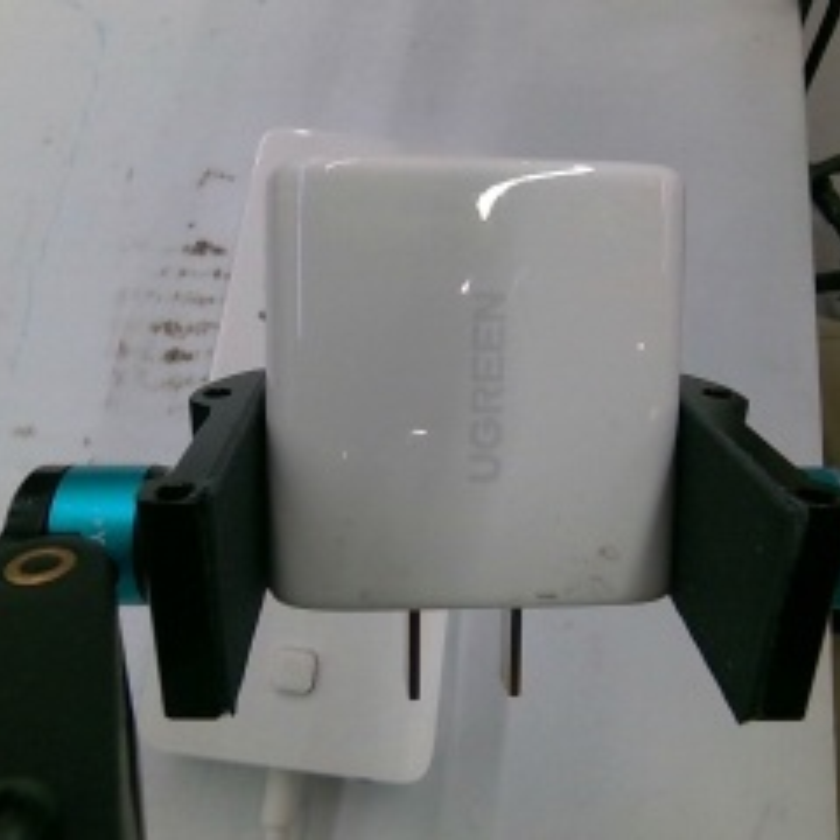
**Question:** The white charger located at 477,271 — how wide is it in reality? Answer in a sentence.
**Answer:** The width of the white charger located at 477,271 is 4.8cm.

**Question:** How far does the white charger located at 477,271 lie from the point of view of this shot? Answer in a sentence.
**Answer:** The depth at the white charger located at 477,271 is 8.6cm.

